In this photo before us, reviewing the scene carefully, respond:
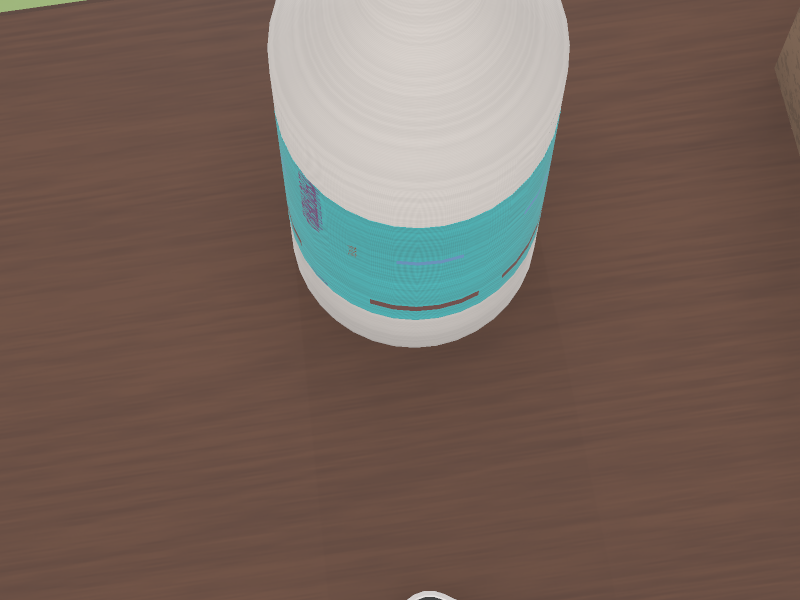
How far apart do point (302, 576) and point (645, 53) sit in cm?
19.8

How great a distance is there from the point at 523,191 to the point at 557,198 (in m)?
0.15

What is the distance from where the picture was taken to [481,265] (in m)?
0.84

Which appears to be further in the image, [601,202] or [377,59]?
[601,202]

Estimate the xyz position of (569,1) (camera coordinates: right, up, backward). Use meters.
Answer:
(0.054, 0.095, -0.948)

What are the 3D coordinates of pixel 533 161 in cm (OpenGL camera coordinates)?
(3.4, 3.6, -76.6)

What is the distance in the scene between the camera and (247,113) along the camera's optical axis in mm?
939

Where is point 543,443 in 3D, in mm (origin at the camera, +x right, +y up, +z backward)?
(44, -44, -916)

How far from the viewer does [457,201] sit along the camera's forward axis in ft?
2.48

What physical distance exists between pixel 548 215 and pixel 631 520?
99mm

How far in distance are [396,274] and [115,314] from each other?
13.0cm

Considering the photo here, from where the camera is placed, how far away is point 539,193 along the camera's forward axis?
2.702 ft

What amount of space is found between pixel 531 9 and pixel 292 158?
0.287 ft

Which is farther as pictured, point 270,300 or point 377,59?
point 270,300

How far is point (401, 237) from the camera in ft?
2.58

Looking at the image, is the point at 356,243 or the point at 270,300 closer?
the point at 356,243

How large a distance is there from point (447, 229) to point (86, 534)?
191 millimetres

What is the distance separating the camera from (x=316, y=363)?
921mm

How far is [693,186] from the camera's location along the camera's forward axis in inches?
36.77

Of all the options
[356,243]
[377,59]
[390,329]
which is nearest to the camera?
[377,59]

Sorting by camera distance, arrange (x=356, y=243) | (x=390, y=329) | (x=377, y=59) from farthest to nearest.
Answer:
(x=390, y=329)
(x=356, y=243)
(x=377, y=59)

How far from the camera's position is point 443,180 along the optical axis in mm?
738

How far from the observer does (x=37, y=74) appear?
94.2 cm
